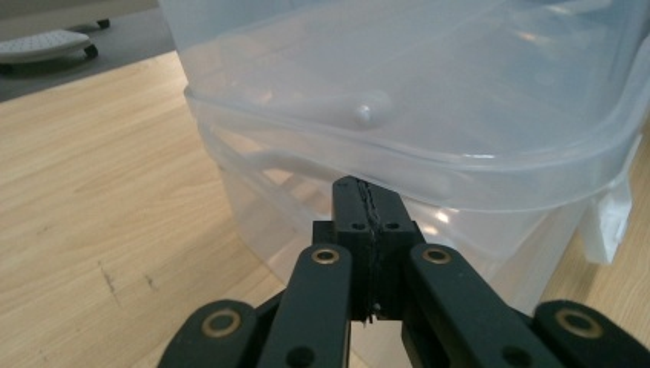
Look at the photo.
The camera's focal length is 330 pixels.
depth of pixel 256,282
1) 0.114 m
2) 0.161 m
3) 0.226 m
3)
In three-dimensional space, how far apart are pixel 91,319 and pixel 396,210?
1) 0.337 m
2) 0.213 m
2)
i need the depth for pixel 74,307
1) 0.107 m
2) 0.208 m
2)
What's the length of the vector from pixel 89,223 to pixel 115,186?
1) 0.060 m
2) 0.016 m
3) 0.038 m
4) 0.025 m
3)
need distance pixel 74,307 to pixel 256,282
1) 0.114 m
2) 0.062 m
1)
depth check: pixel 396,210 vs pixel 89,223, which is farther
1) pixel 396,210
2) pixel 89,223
2)
